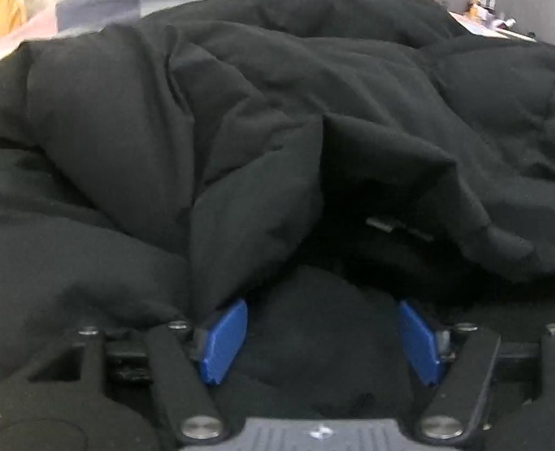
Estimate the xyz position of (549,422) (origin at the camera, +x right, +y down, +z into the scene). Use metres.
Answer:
(0.045, 0.034, 0.052)

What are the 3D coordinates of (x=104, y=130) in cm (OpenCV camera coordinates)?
(-7.2, -3.8, 15.5)

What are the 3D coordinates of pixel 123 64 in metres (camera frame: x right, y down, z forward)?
(-0.078, -0.079, 0.182)

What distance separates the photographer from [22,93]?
0.509 ft

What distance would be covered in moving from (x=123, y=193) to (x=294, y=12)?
29.5 centimetres

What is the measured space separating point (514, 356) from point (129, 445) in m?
0.08

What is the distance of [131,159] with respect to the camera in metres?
0.15

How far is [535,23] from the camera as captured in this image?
3.547 feet

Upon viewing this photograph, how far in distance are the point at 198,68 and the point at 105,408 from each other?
180 millimetres

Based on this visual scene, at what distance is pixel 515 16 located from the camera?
3.582ft

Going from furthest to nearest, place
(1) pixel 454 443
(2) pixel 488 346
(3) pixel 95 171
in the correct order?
(3) pixel 95 171 > (2) pixel 488 346 > (1) pixel 454 443

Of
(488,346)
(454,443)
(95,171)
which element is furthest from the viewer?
(95,171)

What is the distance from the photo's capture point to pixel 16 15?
2.119 ft

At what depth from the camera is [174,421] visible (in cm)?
6.5

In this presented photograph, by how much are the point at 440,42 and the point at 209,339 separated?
0.36 meters

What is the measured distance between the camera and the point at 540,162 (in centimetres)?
22.3

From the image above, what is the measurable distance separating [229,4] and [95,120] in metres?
0.30

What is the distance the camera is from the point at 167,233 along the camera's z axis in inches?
6.31

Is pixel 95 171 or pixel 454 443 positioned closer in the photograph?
pixel 454 443

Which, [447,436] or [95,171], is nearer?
[447,436]

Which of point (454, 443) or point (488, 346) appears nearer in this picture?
point (454, 443)

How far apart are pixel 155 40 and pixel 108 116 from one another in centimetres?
7.7

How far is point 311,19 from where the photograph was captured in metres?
0.36
